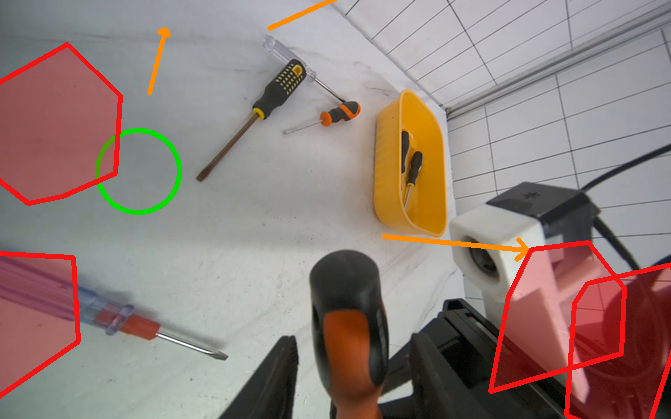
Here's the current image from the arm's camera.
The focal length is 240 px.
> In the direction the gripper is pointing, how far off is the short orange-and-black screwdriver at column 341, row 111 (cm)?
About 32cm
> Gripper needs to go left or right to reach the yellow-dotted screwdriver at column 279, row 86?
Left
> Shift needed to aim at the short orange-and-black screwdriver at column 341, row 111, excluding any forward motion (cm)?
Left by 0cm; up by 5cm
